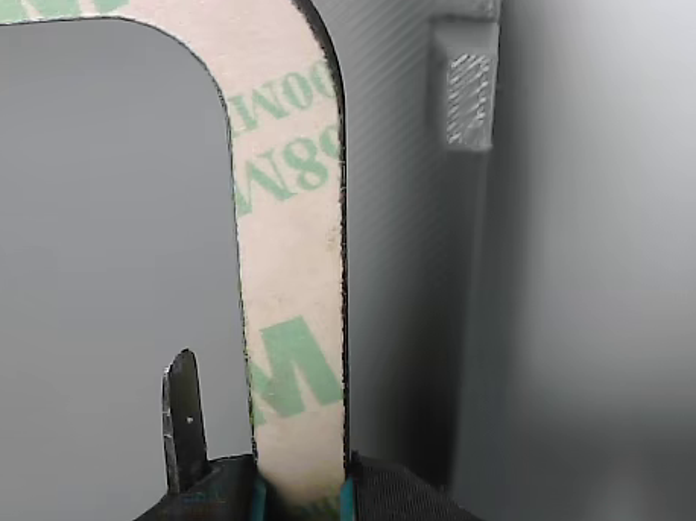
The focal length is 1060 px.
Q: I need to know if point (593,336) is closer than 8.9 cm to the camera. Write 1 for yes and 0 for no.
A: 0
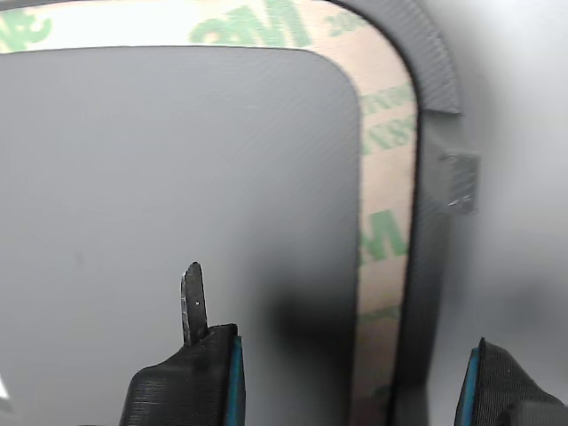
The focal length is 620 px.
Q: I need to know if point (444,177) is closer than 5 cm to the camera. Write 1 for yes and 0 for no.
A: 0
